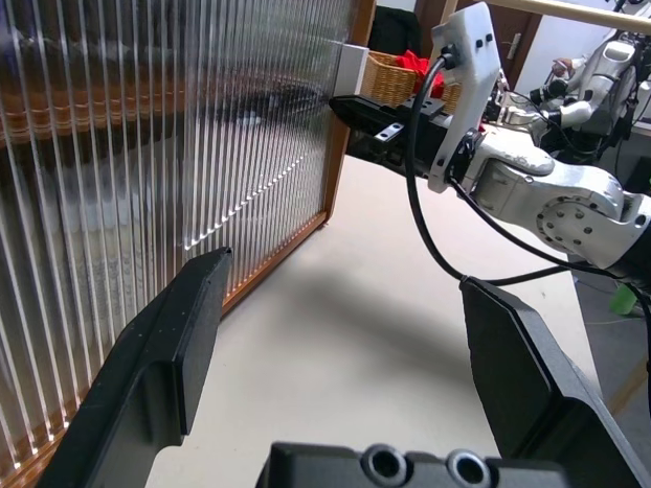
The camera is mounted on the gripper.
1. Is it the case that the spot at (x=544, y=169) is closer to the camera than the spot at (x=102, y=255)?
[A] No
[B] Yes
[A] No
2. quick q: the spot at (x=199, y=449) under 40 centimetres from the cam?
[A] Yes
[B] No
[A] Yes
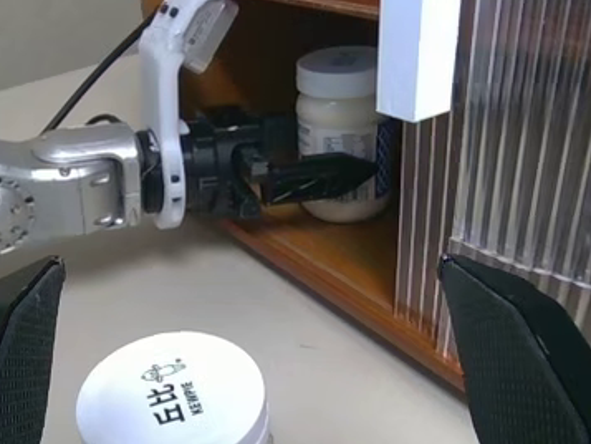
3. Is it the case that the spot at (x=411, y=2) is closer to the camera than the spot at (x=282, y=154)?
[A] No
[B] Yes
[B] Yes
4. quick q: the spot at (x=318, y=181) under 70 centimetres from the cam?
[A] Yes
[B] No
[A] Yes
